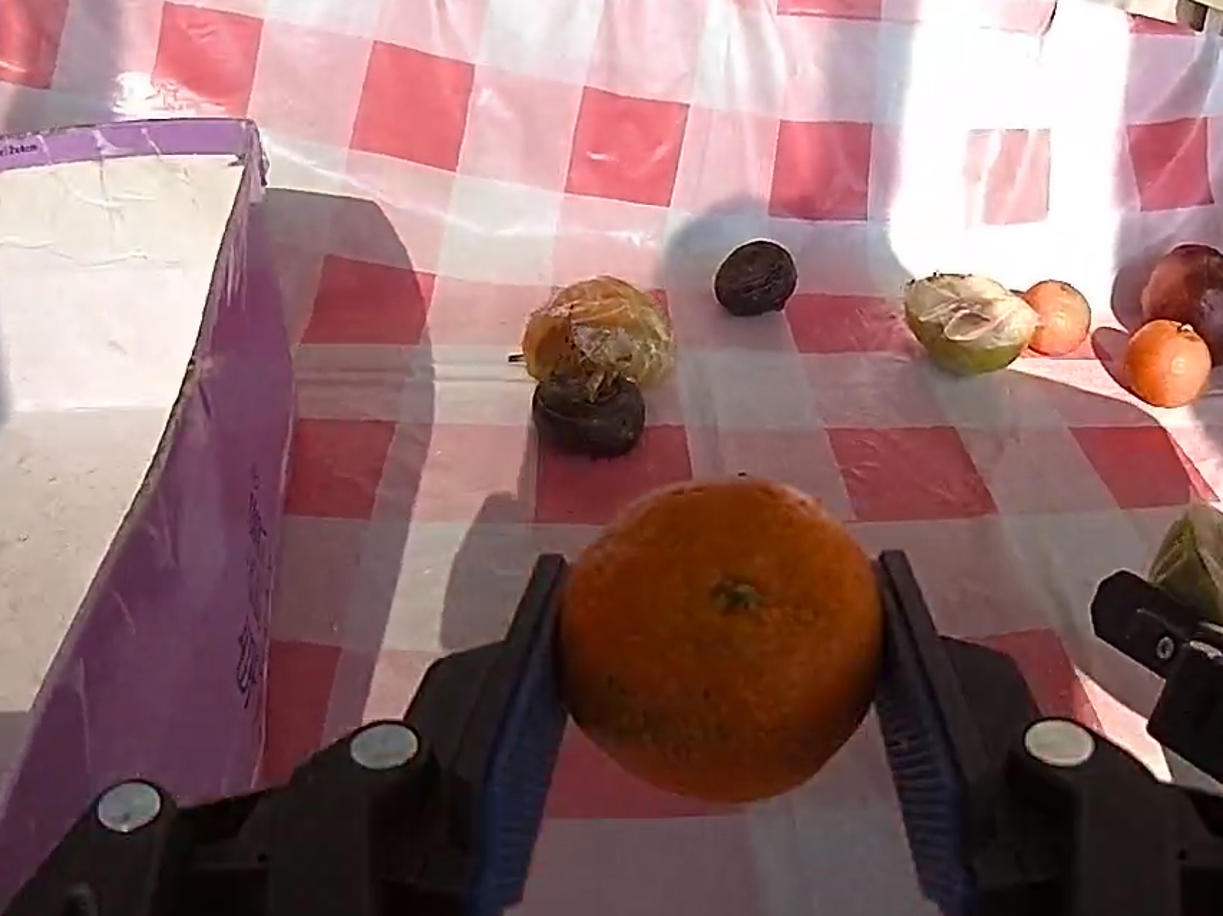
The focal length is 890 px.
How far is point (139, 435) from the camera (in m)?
0.291
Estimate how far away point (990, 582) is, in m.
0.287
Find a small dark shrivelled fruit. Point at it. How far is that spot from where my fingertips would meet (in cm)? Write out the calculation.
Where the fingertips would meet: at (724, 594), depth ~ 13.1 cm
Small dark shrivelled fruit: at (589, 425), depth ~ 31.1 cm
Forward = object depth - fingertip depth = 31.1 - 13.1 = 18.0 cm
Right of the fingertips ~ -4.8 cm
Down from the fingertips ~ -1.3 cm
Total distance = sqrt(forward**2 + right**2 + down**2) = sqrt(18.0**2 + (-4.8)**2 + (-1.3)**2) = 18.7 cm
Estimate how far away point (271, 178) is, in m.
0.384
